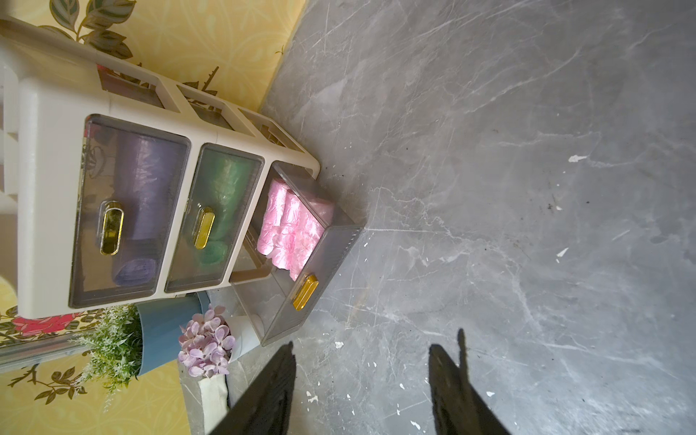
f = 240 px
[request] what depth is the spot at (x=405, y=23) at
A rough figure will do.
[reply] About 28 centimeters
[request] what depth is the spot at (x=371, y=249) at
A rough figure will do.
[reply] About 30 centimeters
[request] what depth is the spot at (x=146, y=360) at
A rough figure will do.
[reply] About 46 centimeters
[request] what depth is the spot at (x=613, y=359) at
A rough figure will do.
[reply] About 17 centimeters
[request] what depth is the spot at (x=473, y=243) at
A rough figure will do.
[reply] About 23 centimeters
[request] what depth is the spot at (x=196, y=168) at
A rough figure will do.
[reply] About 24 centimeters
